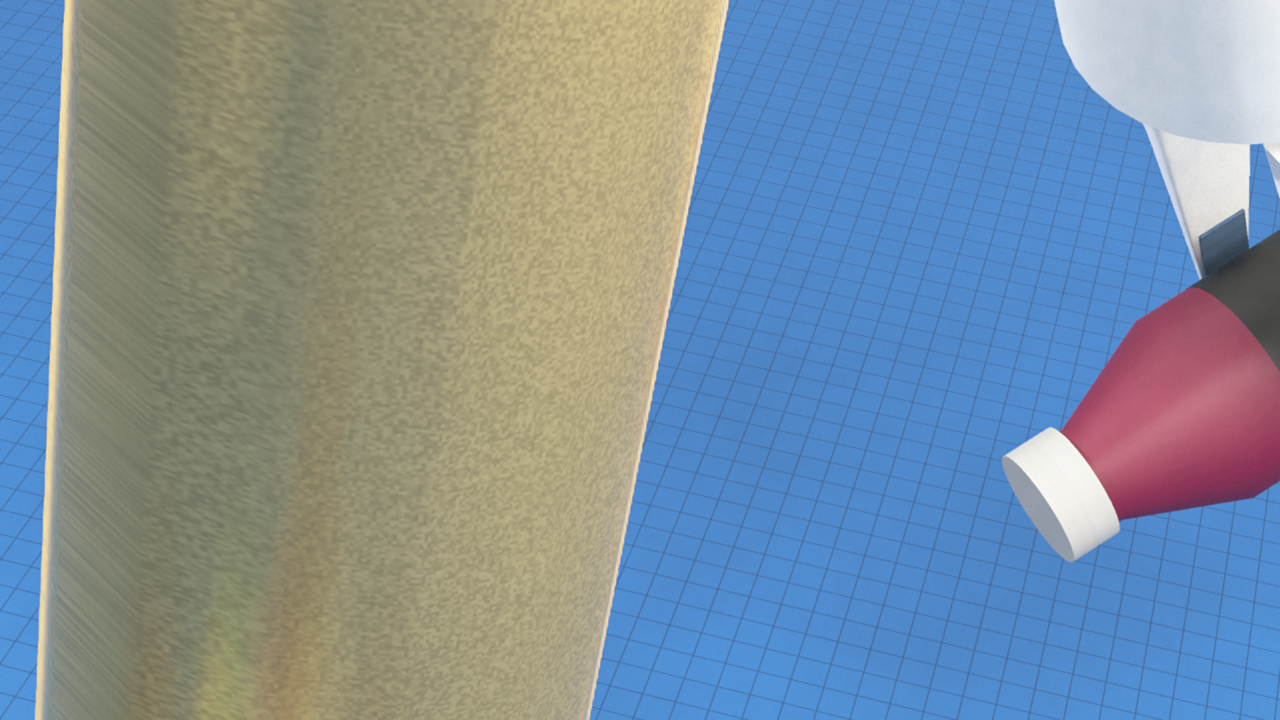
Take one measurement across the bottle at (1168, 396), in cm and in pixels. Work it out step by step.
Real size ≈ 4.7 cm
Edges: (1128, 332), (1234, 500)
Size in the image = sqrt((1234 - 1128)^2 + (500 - 332)^2) = 199 px
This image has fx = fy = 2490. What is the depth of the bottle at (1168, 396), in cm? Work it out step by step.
Distance from the camera = focal length * real size / size in the image = 2490 * 4.7 / 199 = 58.8 cm
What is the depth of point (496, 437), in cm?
27.3
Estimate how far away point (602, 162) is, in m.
0.259
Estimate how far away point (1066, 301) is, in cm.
106.2
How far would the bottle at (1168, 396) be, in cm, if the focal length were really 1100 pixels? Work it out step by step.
Distance from the camera = focal length * real size / size in the image = 1100 * 4.7 / 199 = 26.0 cm
